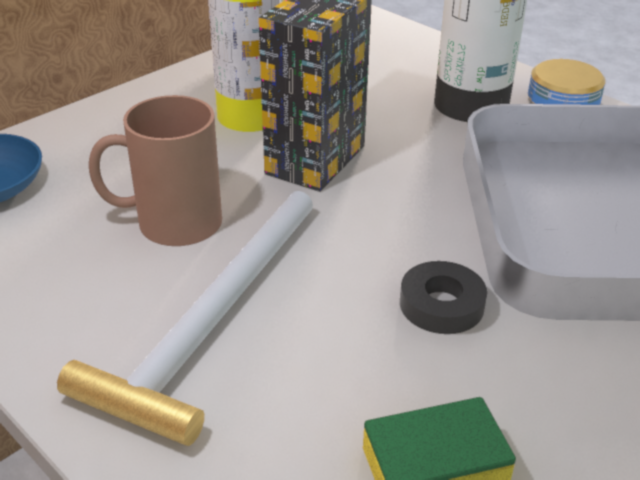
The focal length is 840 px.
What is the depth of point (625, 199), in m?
0.834
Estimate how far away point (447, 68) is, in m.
0.937
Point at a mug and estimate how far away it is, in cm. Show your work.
Position in the image: (168, 169)
Opposite edges: (148, 99), (159, 243)
Apparent size = √((159 - 148)² + (243 - 99)²) = 144 px
Physical size ≈ 13.0 cm
Distance = focal length · physical size / apparent size = 840 · 13.0 / 144 = 75.8 cm
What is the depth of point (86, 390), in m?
0.605
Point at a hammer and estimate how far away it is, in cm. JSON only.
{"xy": [182, 341], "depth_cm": 64.3}
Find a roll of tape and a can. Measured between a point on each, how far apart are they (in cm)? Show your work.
Roll of tape: at (440, 310), depth ≈ 67.9 cm
Can: at (566, 83), depth ≈ 96.0 cm
Offset across the image ≈ 29.9 cm
Depth offset = 96.0 - 67.9 = 28.1 cm
Distance = √(offset across the image² + depth offset²) = √(29.9² + 28.1²) = 41.0 cm
